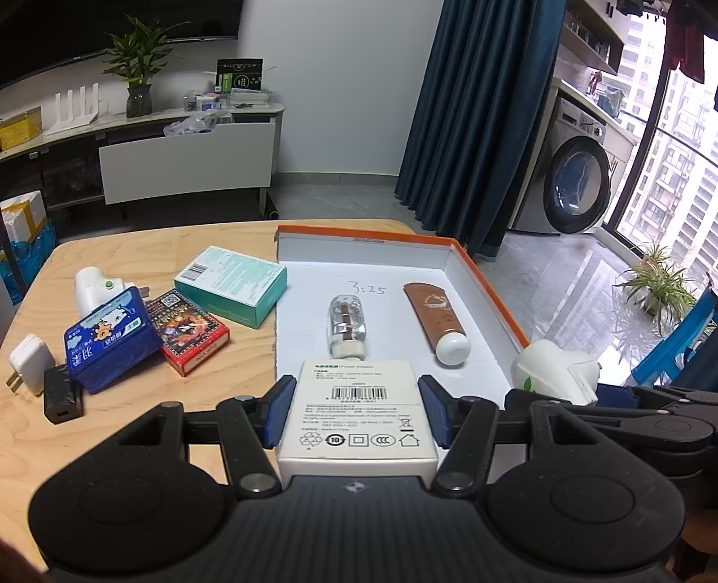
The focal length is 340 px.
<question>Which is closest to the camera between the wooden table at (135, 404) and the teal box at (231, 285)?</question>
<answer>wooden table</answer>
<question>Which is further into the scene, the point at (488, 237) or the red card pack at (189, 332)?</question>
<answer>point at (488, 237)</answer>
<question>Which is farther from the spot the photo was taken from, the blue packet at (110, 339) or the brown tube at (438, 319)?</question>
<answer>brown tube</answer>
<question>Compute the depth of the orange-rimmed white tray at (396, 273) in camera coordinates. [inches]</question>
<answer>13.7</answer>
<question>The point at (289, 270) — depth? [inches]</question>
<answer>12.7</answer>
<question>Looking from the camera, how much further away is the point at (593, 345) than the point at (242, 110)? [inches]</question>
<answer>12.7</answer>
